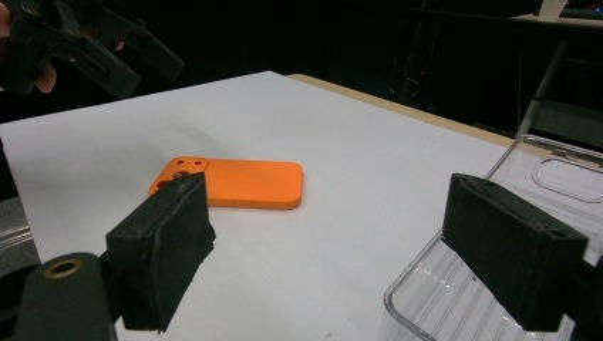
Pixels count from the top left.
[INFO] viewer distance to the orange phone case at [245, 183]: 316 millimeters
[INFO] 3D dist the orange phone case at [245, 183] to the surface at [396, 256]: 159 millimeters
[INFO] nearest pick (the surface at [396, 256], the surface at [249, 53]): the surface at [396, 256]
